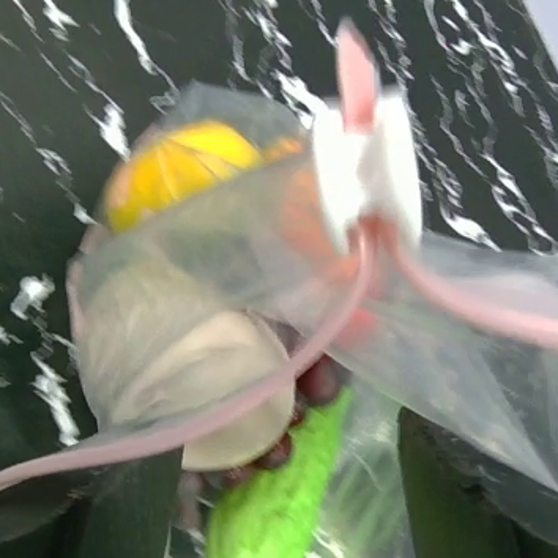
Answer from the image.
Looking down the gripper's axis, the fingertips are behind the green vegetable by 2.5cm.
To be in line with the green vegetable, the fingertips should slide 1.3cm left.
